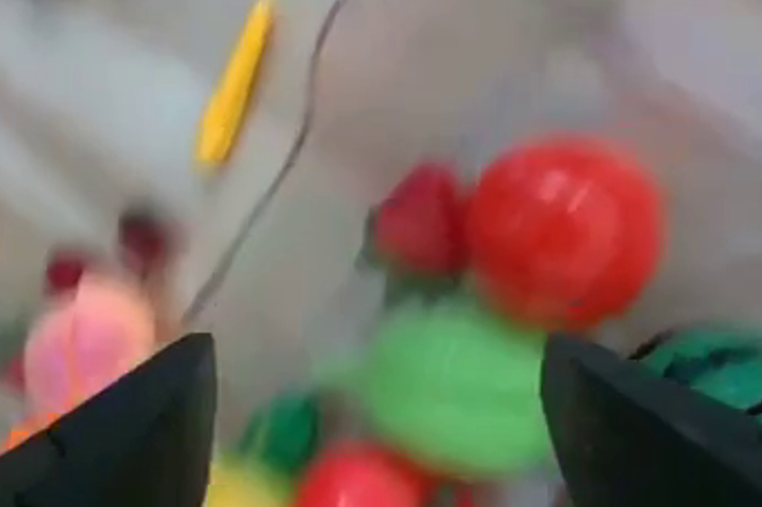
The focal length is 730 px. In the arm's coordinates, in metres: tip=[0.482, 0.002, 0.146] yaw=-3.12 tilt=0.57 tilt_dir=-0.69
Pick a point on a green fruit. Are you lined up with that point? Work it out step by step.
Green fruit: pixel (445, 378)
Spot straight below the gripper: (527, 310)
Gap right in the picture ≈ -0.021 m
Gap up in the picture ≈ -0.020 m
Picture right, in the arm's axes = (cos(yaw), sin(yaw)) = (cos(-3.12), sin(-3.12)) = (-1.000, -0.022)
Picture up, in the arm's axes = (-sin(yaw), cos(yaw)) = (0.022, -1.000)
Move = gap right × picture right + gap up × picture up = -0.021 × (-1.000, -0.022) + (-0.020) × (0.022, -1.000) = (0.021, 0.020) m
Target = tip + move = (0.482, 0.002) + (0.021, 0.020) = (0.503, 0.022) m
Distance to move = √(0.021² + 0.020²) = 0.029 m
Lined up (within 0.02 m)? 0.029 ≥ 0.02, so no
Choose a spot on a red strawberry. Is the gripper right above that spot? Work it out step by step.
Red strawberry: pixel (418, 244)
Spot straight below the gripper: (527, 310)
Gap right in the picture ≈ -0.036 m
Gap up in the picture ≈ 0.018 m
Picture right, in the arm's axes = (cos(yaw), sin(yaw)) = (cos(-3.12), sin(-3.12)) = (-1.000, -0.022)
Picture up, in the arm's axes = (-sin(yaw), cos(yaw)) = (0.022, -1.000)
Move = gap right × picture right + gap up × picture up = -0.036 × (-1.000, -0.022) + 0.018 × (0.022, -1.000) = (0.036, -0.017) m
Target = tip + move = (0.482, 0.002) + (0.036, -0.017) = (0.518, -0.015) m
Distance to move = √(0.036² + (-0.017)²) = 0.040 m
Lined up (within 0.02 m)? 0.040 ≥ 0.02, so no
